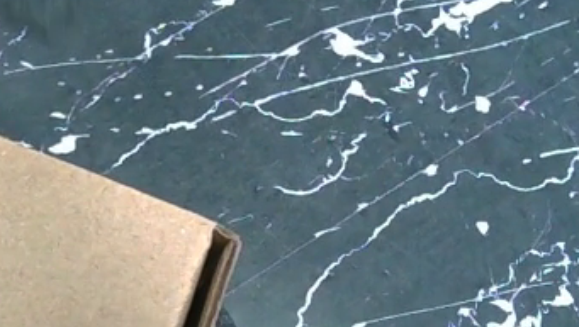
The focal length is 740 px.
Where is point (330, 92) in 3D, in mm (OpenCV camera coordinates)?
(14, -25, 271)

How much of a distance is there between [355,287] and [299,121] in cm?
6.2

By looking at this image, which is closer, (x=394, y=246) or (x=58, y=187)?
(x=58, y=187)

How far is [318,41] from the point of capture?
278 mm

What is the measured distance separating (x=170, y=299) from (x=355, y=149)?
0.586ft

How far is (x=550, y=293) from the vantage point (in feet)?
0.862

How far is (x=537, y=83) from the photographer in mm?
297

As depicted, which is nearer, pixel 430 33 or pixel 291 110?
pixel 291 110

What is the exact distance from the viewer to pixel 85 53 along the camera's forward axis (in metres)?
0.252

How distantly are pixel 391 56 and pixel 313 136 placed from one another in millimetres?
47

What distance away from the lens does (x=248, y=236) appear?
242 millimetres

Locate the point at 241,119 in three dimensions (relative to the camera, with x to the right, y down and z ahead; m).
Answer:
(-0.017, -0.015, 0.258)

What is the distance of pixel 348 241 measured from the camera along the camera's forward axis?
0.251m

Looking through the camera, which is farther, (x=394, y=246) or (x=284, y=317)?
(x=394, y=246)

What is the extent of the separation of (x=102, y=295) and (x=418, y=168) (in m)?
0.192

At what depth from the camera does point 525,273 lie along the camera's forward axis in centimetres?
26.3

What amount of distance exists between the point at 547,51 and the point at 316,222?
123 millimetres

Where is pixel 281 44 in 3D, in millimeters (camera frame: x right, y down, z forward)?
(-4, -43, 274)

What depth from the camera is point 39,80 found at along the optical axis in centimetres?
24.4

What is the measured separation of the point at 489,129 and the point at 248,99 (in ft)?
0.298

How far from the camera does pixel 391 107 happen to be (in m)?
0.275

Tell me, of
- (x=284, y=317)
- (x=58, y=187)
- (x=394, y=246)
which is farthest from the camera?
(x=394, y=246)

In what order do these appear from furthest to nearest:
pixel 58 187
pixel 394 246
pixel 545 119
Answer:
pixel 545 119
pixel 394 246
pixel 58 187
